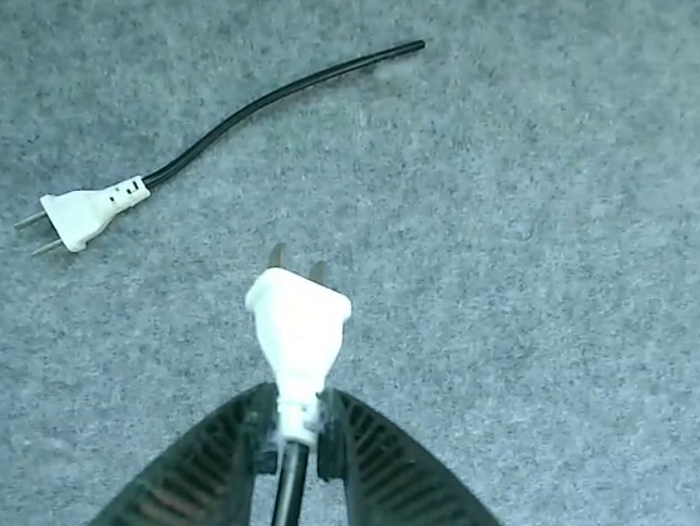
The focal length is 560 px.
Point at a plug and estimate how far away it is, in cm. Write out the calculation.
Pixel: (79, 215)
Endpoints: (78, 190), (88, 240)
Size in pixels = √((88 - 78)² + (240 - 190)²) = 51 px
Real size ≈ 1.9 cm
Depth = focal length × real size / size in pixels = 560 × 1.9 / 51 = 20.9 cm
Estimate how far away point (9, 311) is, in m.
0.232
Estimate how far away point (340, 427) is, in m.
0.116
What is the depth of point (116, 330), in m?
0.237
